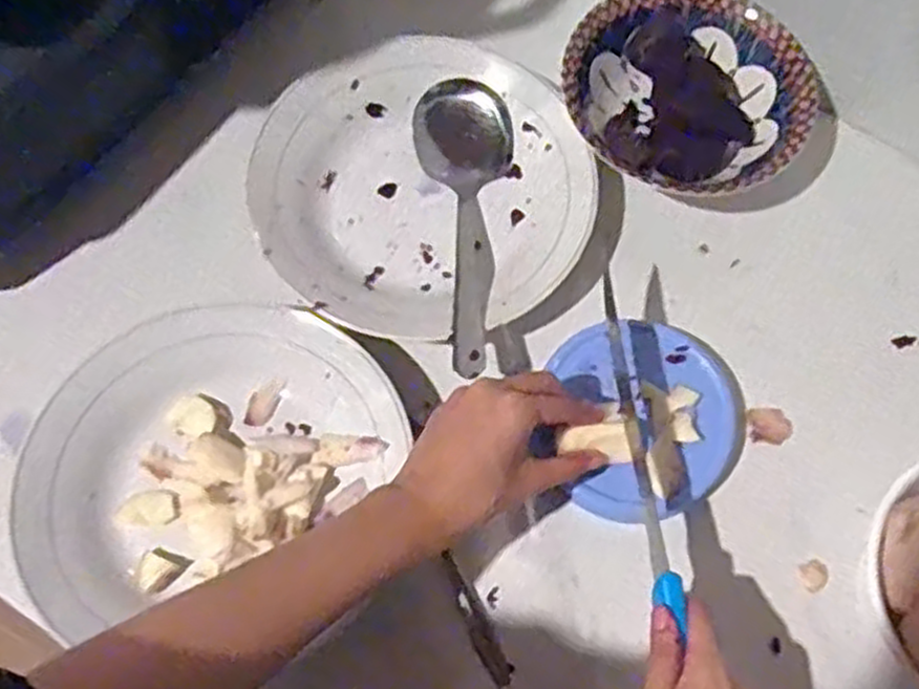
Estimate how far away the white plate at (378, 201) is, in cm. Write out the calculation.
Opposite edges: (246, 188), (600, 188)
Actual size ≈ 23.9 cm
Size in pixels = 600 - 246 = 354 px
Focal length ≈ 830 px
Depth = focal length × actual size / size in pixels = 830 × 23.9 / 354 = 56.0 cm
